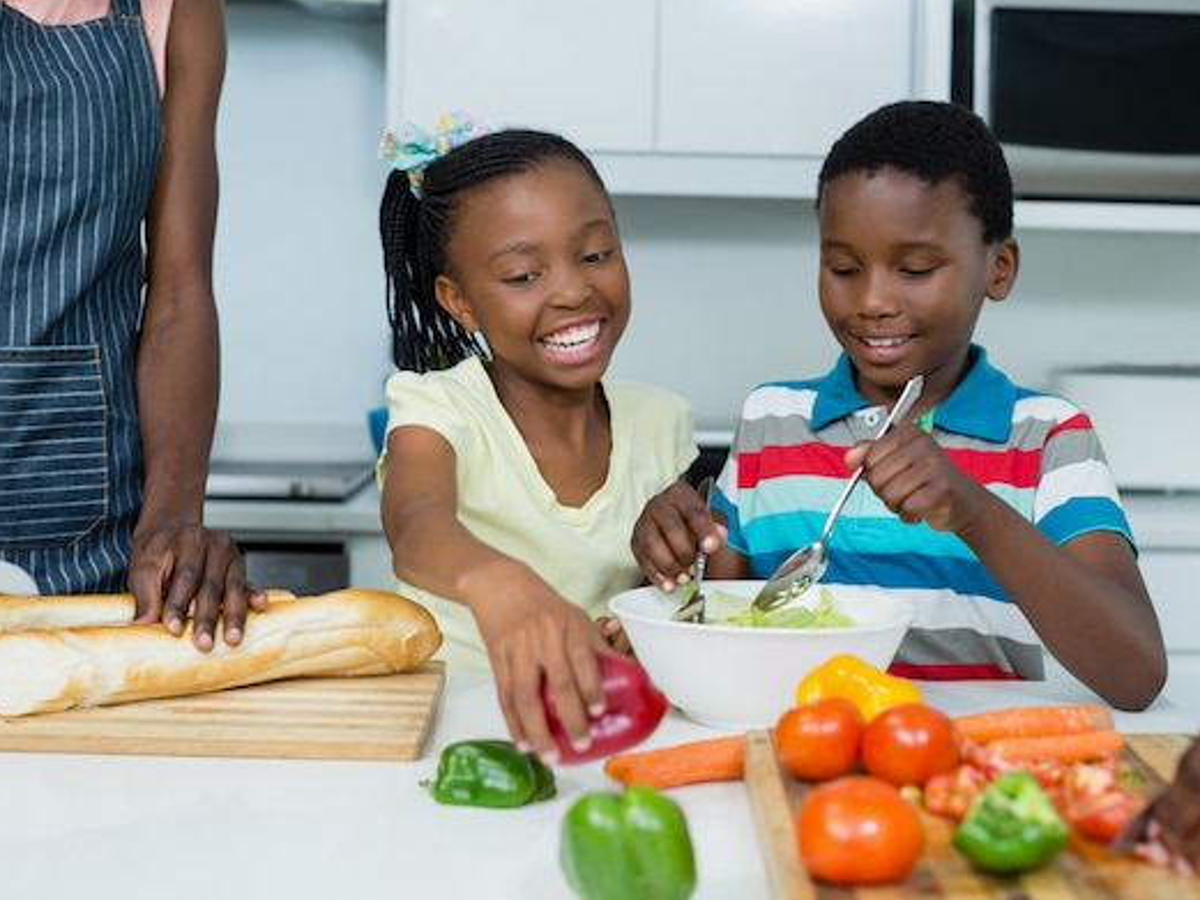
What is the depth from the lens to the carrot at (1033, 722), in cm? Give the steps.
Opposite edges: (957, 730), (1110, 712)
Actual span across the line of sight ≈ 9.8 cm
Span in the image = √((1110 − 957)² + (730 − 712)²) = 154 px
Focal length ≈ 1600 px
Depth = focal length × actual span ÷ span in the image = 1600 × 9.8 ÷ 154 = 101.8 cm
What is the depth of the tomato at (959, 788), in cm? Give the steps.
Opposite edges: (970, 764), (934, 814)
Actual span across the line of sight ≈ 3.3 cm
Span in the image = √((970 − 934)² + (814 − 764)²) = 62 px
Depth = focal length × actual span ÷ span in the image = 1600 × 3.3 ÷ 62 = 85.2 cm
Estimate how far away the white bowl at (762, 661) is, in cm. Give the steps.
Opposite edges: (611, 613), (914, 613)
Actual span across the line of sight ≈ 20.5 cm
Span in the image = 914 − 611 = 303 px
Depth = focal length × actual span ÷ span in the image = 1600 × 20.5 ÷ 303 = 108.3 cm
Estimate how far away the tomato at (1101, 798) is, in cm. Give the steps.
Opposite edges: (1068, 769), (1122, 833)
Actual span across the line of sight ≈ 4.3 cm
Span in the image = √((1122 − 1068)² + (833 − 769)²) = 84 px
Depth = focal length × actual span ÷ span in the image = 1600 × 4.3 ÷ 84 = 81.9 cm
